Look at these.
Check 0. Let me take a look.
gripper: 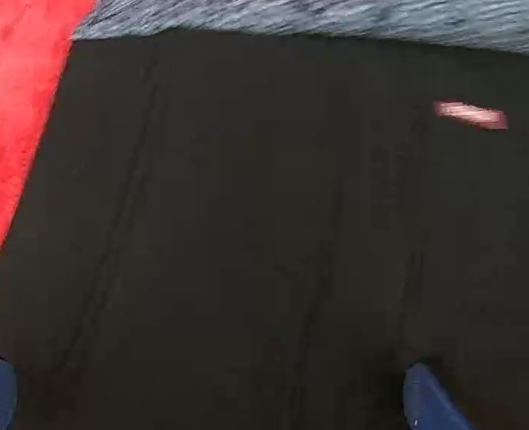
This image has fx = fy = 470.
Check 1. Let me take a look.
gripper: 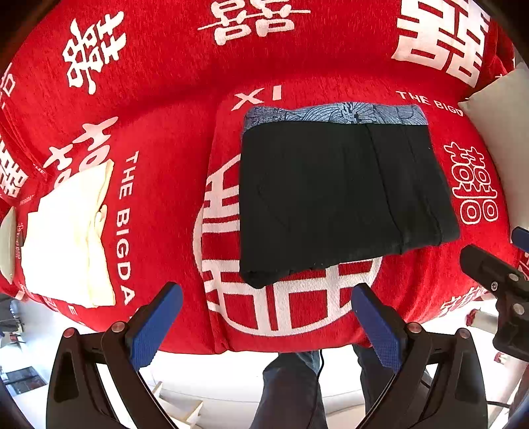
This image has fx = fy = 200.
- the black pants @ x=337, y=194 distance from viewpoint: 19.9 centimeters
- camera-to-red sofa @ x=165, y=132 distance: 34.4 centimeters
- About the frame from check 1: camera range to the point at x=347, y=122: 21.4 centimeters
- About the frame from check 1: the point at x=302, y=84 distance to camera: 32.7 centimeters
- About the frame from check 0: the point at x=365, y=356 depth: 11.2 centimeters
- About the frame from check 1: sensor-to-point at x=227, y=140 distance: 33.5 centimeters
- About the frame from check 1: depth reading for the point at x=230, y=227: 29.1 centimeters
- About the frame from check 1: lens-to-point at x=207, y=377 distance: 84.6 centimeters
